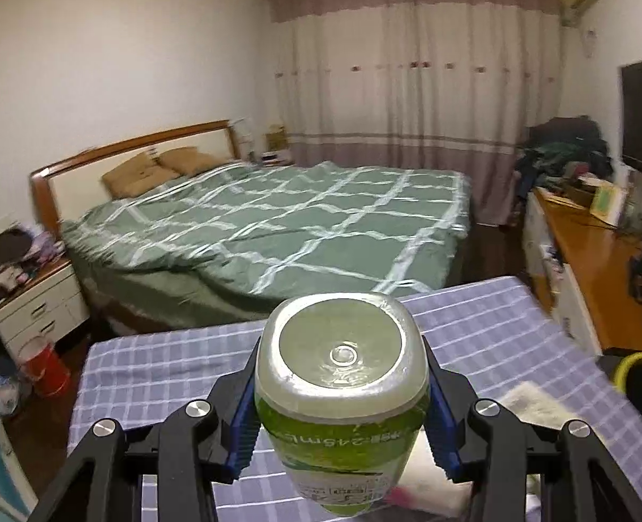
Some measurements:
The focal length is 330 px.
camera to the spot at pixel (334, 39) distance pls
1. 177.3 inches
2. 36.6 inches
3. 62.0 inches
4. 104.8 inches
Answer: 4. 104.8 inches
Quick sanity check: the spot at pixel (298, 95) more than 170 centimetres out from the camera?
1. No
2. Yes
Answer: 2. Yes
